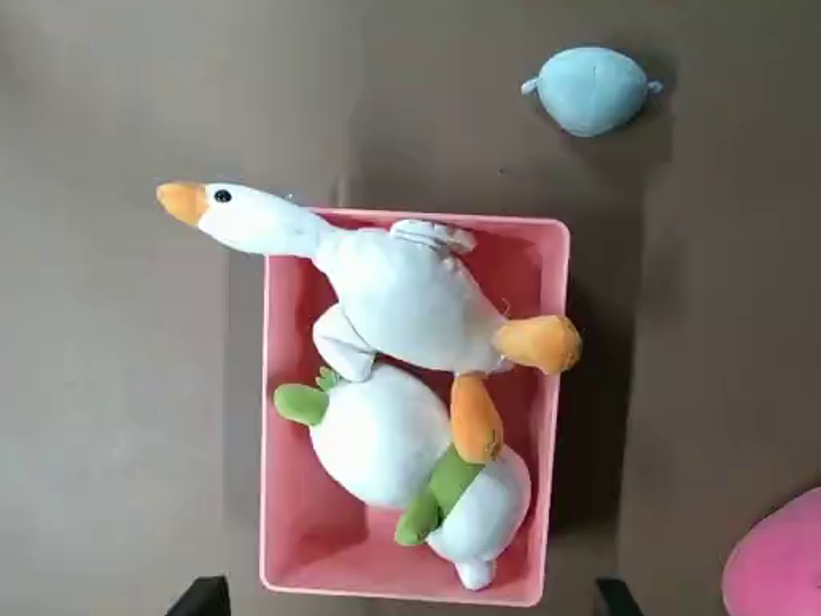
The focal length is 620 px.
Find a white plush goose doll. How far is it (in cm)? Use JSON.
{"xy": [412, 306], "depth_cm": 48.8}
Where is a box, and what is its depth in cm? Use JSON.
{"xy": [325, 541], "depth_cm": 59.8}
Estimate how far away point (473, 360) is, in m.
0.53
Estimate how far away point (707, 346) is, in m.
0.59
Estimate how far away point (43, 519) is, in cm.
63.3
